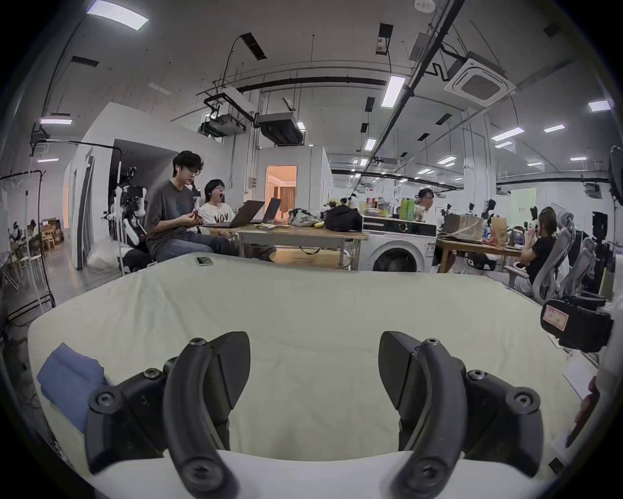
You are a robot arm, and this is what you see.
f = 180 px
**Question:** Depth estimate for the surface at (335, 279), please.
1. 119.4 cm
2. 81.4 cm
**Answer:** 2

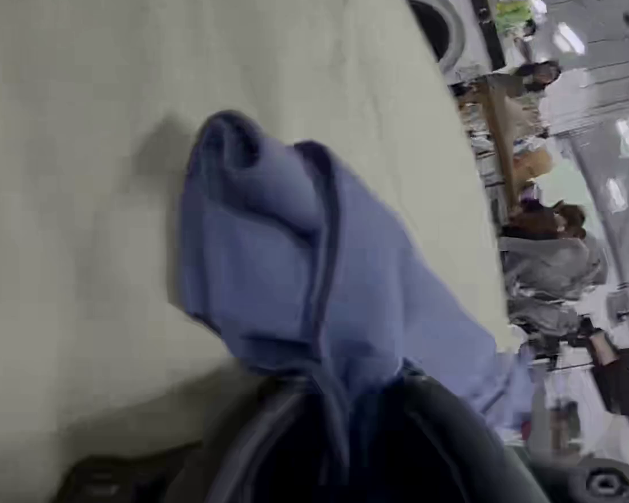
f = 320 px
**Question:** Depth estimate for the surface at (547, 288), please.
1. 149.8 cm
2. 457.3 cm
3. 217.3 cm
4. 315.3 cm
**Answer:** 1

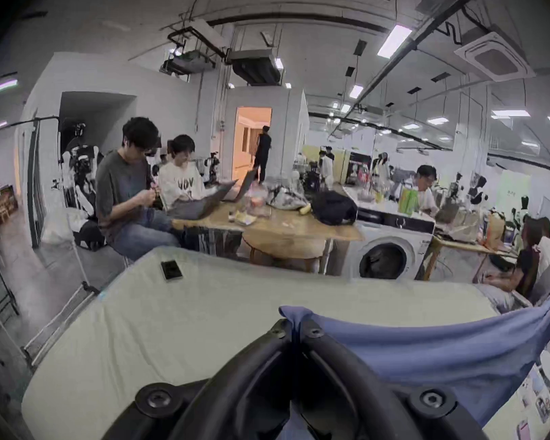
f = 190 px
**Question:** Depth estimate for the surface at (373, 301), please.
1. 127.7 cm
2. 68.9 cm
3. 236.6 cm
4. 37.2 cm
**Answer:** 2

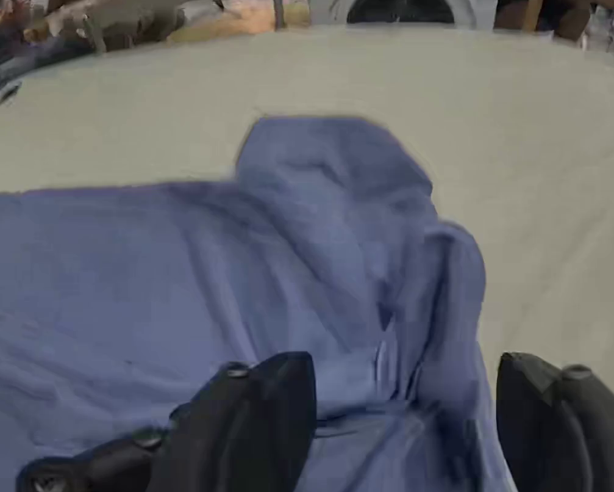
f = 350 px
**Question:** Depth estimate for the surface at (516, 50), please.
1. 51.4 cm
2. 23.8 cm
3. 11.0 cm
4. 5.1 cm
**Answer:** 1

